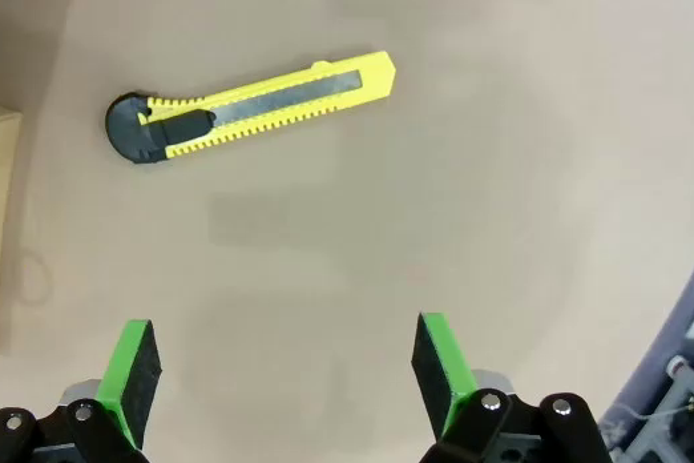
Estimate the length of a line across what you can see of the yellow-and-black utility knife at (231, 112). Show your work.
True size ≈ 14.5 cm
Edge pixels: (108, 133), (391, 86)
Size in the image = √((391 - 108)² + (133 - 86)²) = 287 px
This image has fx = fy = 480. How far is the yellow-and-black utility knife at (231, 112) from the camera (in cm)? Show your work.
Distance from the camera = focal length × true size / size in the image = 480 × 14.5 / 287 = 24.3 cm
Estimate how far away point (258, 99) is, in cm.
23.2
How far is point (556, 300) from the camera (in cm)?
27.5
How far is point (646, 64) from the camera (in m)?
0.23
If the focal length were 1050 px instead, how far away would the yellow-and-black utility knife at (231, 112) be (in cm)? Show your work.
Distance from the camera = focal length × true size / size in the image = 1050 × 14.5 / 287 = 53.0 cm
